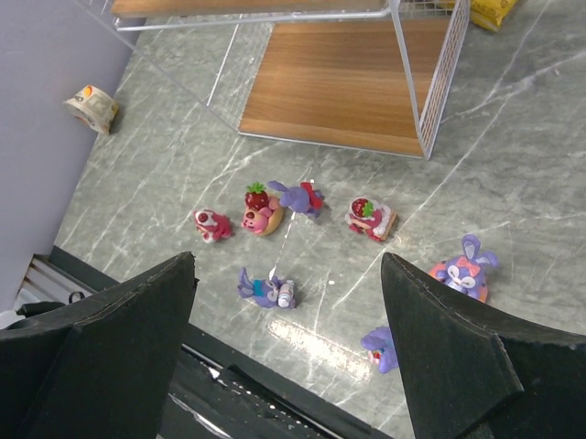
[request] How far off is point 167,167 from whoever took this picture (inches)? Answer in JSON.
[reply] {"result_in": 25.0}
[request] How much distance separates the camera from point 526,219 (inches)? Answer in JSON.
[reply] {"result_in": 15.1}
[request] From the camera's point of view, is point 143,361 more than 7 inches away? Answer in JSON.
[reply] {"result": false}
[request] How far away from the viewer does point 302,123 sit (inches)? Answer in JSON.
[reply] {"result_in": 20.4}
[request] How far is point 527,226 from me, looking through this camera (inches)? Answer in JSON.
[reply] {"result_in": 15.1}
